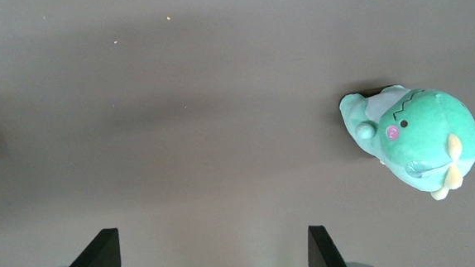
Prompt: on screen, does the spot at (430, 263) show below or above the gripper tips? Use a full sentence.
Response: The spot at (430, 263) appears below the gripper tips in the shot.

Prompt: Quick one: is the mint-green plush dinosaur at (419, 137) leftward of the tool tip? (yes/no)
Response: No

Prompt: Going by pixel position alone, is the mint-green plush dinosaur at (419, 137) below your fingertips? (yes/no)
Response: No.

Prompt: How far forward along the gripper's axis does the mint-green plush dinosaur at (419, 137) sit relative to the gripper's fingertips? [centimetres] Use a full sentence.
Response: Looking down the gripper's axis, the fingertips are behind the mint-green plush dinosaur at (419, 137) by 18.7 cm.

